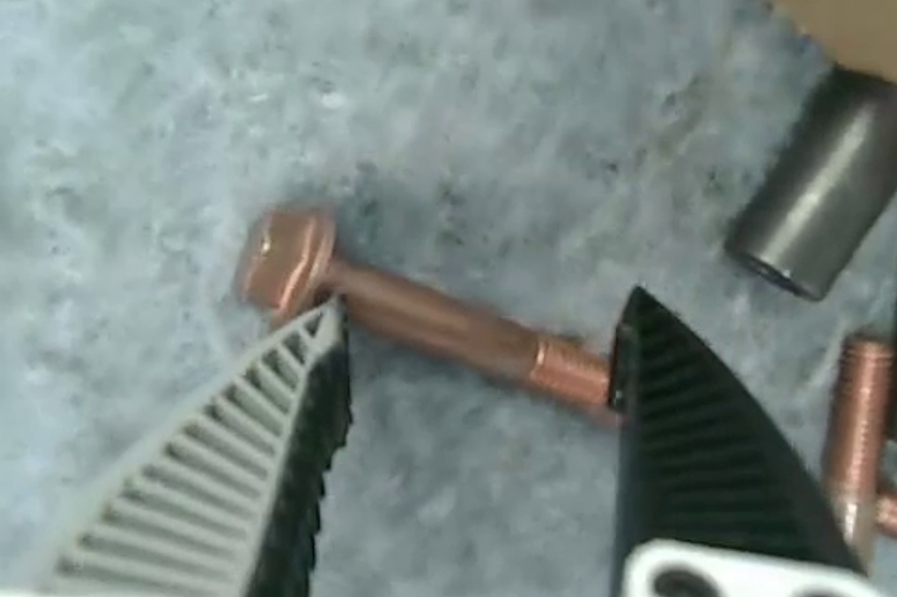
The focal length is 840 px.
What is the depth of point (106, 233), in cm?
12.9
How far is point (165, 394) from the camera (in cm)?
13.5
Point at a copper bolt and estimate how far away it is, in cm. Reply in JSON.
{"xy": [293, 265], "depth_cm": 12.6}
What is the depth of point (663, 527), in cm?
8.6
